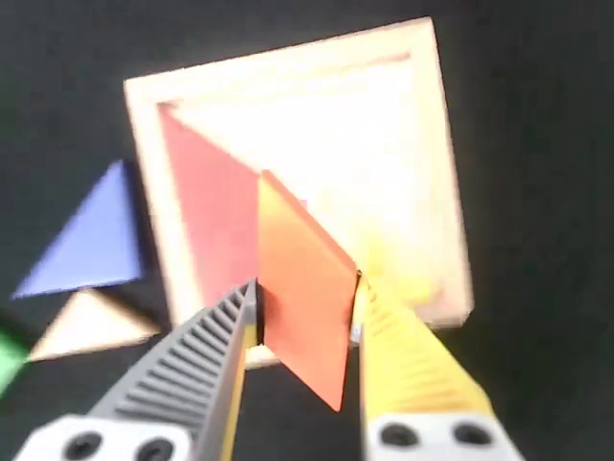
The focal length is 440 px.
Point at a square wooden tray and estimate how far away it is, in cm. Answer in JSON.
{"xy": [436, 144], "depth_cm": 17.4}
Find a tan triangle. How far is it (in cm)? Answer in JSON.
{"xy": [87, 322], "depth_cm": 17.7}
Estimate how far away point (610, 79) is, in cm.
17.9
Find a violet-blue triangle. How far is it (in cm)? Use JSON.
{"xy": [89, 241], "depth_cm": 16.9}
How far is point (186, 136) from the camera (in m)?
0.165
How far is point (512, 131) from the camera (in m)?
0.179
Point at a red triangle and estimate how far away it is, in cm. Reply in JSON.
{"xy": [206, 206], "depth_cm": 16.8}
